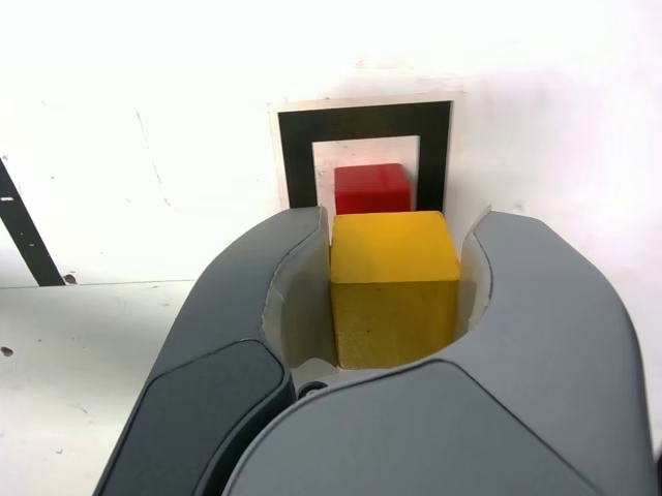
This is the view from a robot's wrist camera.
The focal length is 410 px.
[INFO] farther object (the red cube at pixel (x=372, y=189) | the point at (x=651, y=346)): point at (x=651, y=346)
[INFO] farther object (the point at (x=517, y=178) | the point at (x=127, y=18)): point at (x=517, y=178)
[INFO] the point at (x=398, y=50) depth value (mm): 210
